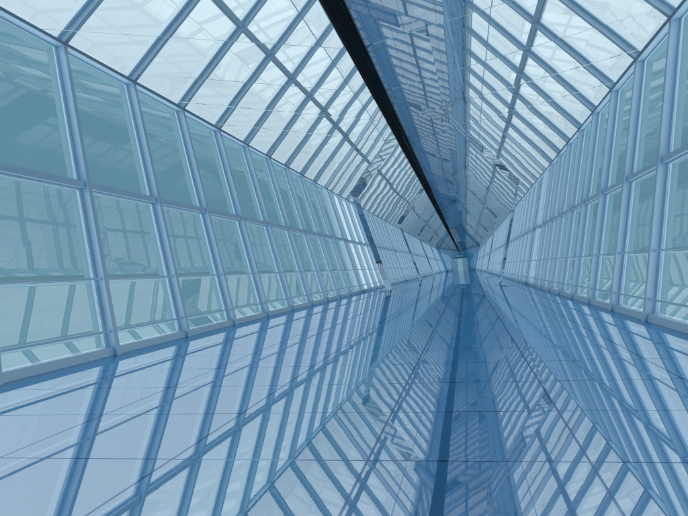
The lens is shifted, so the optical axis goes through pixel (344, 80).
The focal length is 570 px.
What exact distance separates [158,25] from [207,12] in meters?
1.07

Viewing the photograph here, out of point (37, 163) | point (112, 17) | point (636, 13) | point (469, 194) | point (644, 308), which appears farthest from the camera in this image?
point (37, 163)

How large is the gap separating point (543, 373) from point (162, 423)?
296 cm

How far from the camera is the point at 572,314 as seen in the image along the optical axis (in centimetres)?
947

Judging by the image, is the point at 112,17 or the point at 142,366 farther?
the point at 112,17

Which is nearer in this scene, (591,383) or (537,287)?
(591,383)

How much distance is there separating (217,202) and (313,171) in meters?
15.3

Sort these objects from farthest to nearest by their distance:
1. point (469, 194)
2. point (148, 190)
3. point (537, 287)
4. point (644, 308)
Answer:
1. point (469, 194)
2. point (537, 287)
3. point (148, 190)
4. point (644, 308)

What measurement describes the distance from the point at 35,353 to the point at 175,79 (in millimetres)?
38137

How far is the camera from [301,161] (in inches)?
714

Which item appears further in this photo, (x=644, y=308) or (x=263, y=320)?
(x=263, y=320)

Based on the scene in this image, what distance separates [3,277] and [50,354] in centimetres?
743

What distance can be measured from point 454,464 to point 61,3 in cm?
668

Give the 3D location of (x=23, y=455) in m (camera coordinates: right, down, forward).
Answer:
(-1.74, 2.03, 3.08)

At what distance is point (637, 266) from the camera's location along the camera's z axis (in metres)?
20.4

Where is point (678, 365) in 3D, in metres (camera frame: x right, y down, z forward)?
(2.73, 2.33, 4.64)

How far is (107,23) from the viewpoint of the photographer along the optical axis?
766 cm

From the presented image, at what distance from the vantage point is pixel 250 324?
10.8 meters

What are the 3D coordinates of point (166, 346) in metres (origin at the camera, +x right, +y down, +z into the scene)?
(-2.48, 3.71, 7.95)

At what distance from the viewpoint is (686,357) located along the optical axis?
5.02 metres

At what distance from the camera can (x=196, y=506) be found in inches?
89.3

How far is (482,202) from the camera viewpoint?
98.7ft

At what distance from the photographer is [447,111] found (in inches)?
440
